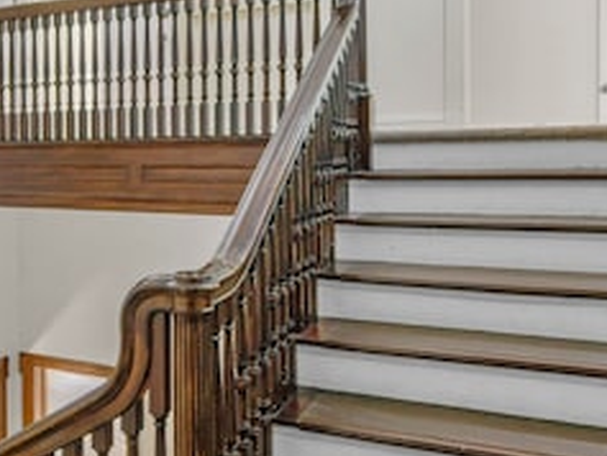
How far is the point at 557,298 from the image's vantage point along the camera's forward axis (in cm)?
233

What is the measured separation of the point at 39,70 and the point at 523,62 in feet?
11.4

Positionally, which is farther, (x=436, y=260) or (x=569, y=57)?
(x=569, y=57)

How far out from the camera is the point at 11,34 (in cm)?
350

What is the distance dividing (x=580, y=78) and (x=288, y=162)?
154 inches

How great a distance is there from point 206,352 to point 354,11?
5.76 feet

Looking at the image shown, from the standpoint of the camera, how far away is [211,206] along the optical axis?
10.8 feet

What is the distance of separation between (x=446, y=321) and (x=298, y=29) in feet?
4.39

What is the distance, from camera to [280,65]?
3127 mm

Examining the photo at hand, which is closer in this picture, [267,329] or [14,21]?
[267,329]

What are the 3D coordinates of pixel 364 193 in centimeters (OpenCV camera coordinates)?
(21, -14, 289)

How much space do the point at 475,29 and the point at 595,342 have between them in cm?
372

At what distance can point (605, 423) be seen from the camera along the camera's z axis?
2.11 metres

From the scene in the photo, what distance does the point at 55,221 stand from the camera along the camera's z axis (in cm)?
539

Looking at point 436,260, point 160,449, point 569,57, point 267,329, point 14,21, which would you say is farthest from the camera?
point 569,57

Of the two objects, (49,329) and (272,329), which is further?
(49,329)

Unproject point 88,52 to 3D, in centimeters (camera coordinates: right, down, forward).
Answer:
(-119, -97, 386)

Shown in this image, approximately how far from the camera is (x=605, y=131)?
2.90m

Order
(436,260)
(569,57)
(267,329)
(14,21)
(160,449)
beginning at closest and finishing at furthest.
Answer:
1. (160,449)
2. (267,329)
3. (436,260)
4. (14,21)
5. (569,57)

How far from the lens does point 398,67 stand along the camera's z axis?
452cm

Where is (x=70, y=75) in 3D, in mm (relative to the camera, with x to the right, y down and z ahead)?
(-1147, -748, 3438)

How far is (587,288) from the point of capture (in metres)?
2.35

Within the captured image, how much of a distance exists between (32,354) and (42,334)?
0.58 ft
